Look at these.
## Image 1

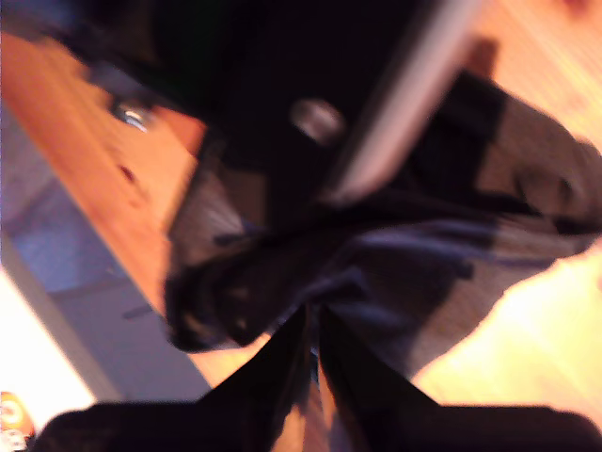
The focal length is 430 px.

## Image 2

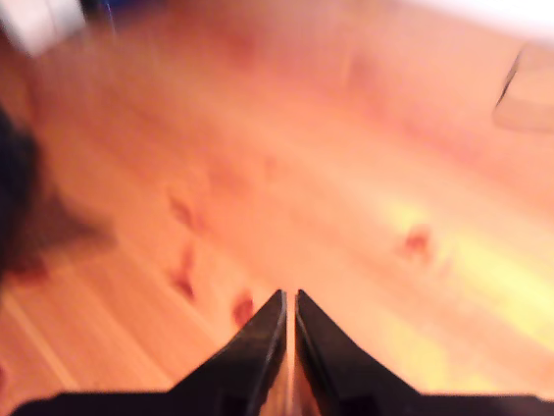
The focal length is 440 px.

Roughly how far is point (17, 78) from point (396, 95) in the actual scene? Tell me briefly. It's about 44.0 centimeters.
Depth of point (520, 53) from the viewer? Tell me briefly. Depth: 45.7 centimeters.
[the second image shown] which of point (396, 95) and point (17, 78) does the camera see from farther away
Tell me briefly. Point (17, 78) is further away.
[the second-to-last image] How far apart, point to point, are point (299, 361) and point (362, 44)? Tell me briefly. They're about 6.7 centimeters apart.
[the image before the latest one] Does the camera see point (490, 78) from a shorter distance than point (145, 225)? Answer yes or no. Yes.
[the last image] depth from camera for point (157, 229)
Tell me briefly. 38.7 centimeters or so.
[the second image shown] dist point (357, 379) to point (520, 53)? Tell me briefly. Roughly 48.2 centimeters.
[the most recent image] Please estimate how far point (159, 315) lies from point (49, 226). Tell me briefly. 14.5 centimeters
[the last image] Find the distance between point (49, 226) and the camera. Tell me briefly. Its depth is about 40.3 centimeters.
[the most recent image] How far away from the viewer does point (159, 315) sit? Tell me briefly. The camera is 34.2 centimeters from point (159, 315).
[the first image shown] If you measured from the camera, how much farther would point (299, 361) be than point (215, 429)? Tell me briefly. Looks like 4.4 centimeters.
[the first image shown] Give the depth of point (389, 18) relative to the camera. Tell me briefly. Point (389, 18) sits about 7.1 centimeters away.
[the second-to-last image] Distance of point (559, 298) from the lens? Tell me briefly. I'd say 22.1 centimeters.
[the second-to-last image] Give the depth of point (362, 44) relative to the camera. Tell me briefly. It's 7.4 centimeters away.
